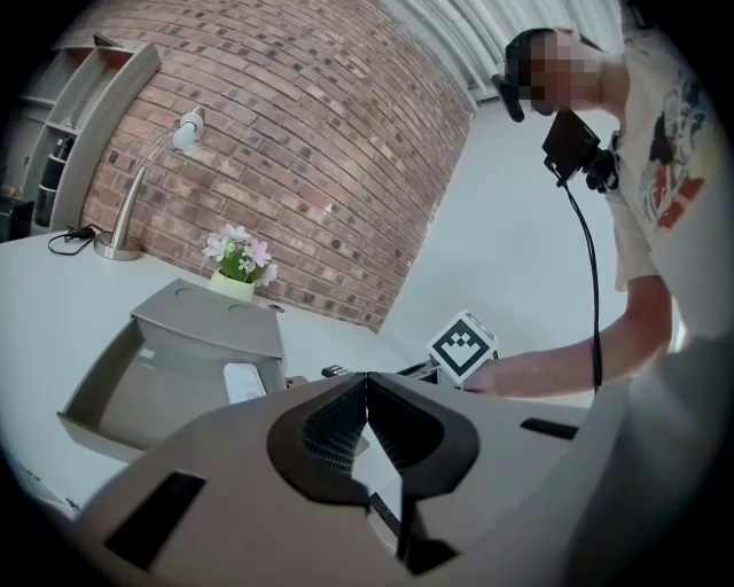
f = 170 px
Q1. Next: the surface at (349,241) or the surface at (321,447), which is closer to the camera?
A1. the surface at (321,447)

Q2. Next: the surface at (387,441) or the surface at (320,318), which is closer to the camera?
A2. the surface at (387,441)

Q3. Next: the surface at (348,354) or the surface at (244,344), which is closer to the camera?
A3. the surface at (244,344)

Q4. Find the distance between the surface at (267,290) and the camera. Report lengths in cm.
A4. ~57.5 cm

